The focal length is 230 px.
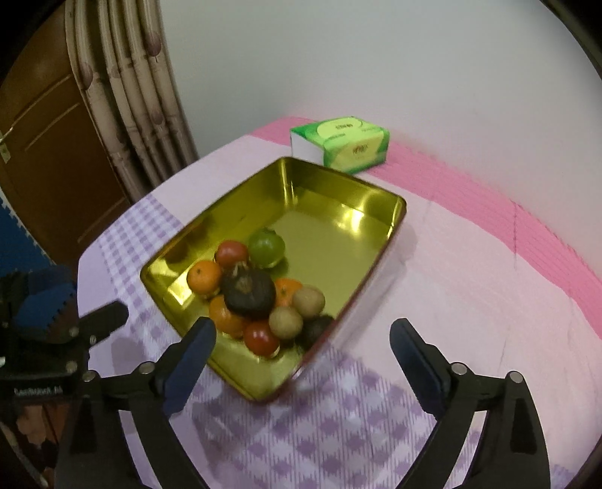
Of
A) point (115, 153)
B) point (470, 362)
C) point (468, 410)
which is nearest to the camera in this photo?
point (468, 410)

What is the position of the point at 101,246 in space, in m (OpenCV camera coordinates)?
(-0.344, -0.016, 0.289)

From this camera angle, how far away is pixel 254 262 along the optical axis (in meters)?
0.230

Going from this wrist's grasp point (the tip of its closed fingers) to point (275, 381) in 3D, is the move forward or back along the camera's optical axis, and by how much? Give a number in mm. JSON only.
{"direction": "forward", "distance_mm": 42}

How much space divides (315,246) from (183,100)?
3.377 ft

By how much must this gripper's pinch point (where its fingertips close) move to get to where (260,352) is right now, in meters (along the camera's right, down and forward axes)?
(-0.033, 0.040, 0.040)

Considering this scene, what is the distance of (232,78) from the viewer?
0.543 m

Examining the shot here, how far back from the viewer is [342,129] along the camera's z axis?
0.307 metres

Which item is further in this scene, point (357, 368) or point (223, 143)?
point (223, 143)

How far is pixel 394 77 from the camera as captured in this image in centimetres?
31.0

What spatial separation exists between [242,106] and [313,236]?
1.991 ft

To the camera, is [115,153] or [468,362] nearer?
[468,362]

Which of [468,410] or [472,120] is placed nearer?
[468,410]

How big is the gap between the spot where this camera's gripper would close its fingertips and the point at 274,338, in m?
0.056

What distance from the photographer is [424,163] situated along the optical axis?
0.360 m

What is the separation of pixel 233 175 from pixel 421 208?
0.974 ft

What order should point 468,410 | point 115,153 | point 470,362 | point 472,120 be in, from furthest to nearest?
1. point 115,153
2. point 472,120
3. point 470,362
4. point 468,410

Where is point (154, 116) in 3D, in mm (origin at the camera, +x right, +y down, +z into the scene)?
(-654, -618, 737)

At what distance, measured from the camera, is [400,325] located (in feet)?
0.317

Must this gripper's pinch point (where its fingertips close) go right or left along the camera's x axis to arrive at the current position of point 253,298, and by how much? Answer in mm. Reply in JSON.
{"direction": "left", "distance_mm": 36}

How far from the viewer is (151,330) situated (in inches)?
7.90

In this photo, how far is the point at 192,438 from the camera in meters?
0.136

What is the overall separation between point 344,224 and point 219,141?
803 millimetres

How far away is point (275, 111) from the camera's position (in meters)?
0.555

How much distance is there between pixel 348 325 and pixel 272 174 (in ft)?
0.683

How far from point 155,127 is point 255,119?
559 mm

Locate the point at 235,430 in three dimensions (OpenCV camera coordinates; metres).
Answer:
(-0.054, 0.143, 0.144)
